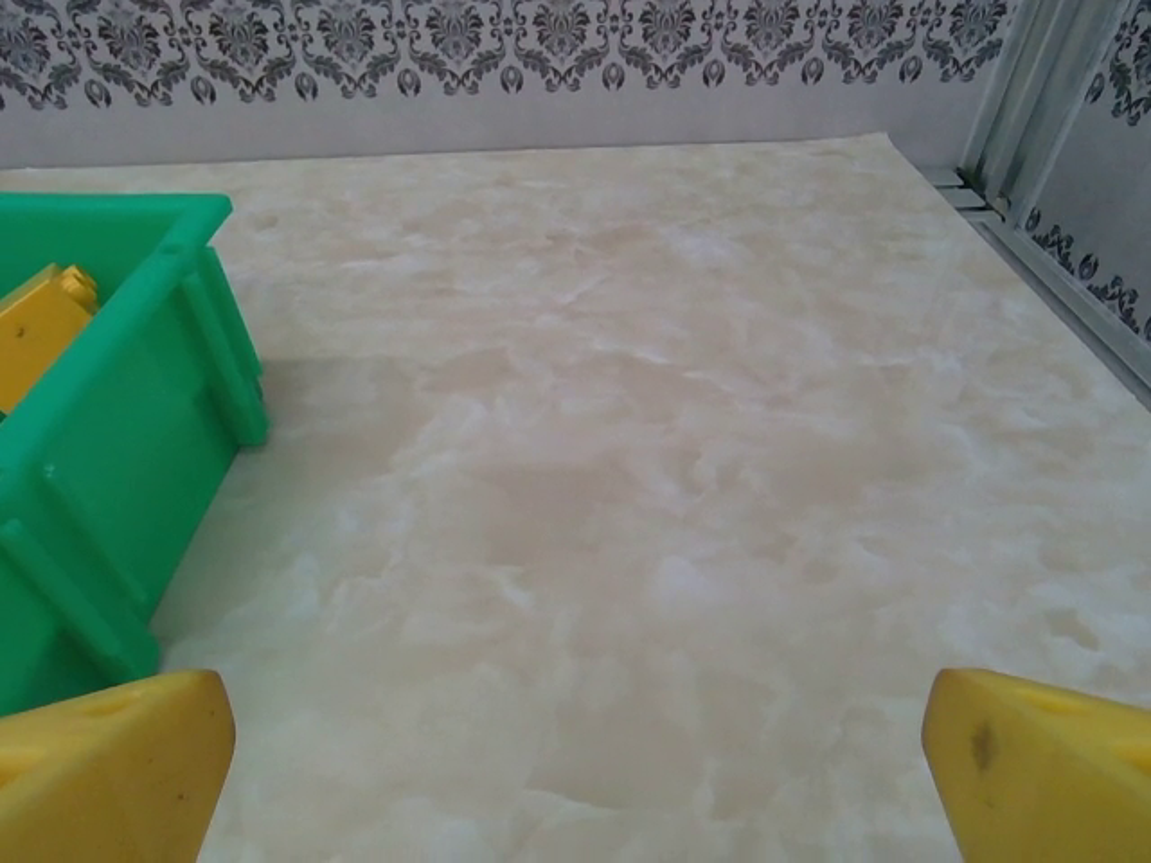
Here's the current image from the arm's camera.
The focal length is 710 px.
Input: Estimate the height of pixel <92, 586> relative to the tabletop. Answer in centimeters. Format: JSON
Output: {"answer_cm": 4.2}
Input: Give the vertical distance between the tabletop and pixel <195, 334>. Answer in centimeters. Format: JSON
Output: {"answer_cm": 5.9}
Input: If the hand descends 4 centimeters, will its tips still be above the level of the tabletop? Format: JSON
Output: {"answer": true}
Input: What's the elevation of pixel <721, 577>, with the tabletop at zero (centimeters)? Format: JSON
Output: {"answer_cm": 0.0}
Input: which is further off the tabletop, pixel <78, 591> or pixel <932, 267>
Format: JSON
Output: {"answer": "pixel <78, 591>"}
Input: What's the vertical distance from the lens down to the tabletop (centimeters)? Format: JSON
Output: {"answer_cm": 17.7}
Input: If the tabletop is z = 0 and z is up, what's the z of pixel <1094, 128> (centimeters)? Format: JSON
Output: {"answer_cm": 2.6}
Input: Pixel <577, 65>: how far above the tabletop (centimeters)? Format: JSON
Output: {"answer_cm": 4.8}
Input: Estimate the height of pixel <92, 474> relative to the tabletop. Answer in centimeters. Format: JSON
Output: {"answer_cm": 5.7}
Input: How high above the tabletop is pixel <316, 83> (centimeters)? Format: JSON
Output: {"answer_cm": 4.3}
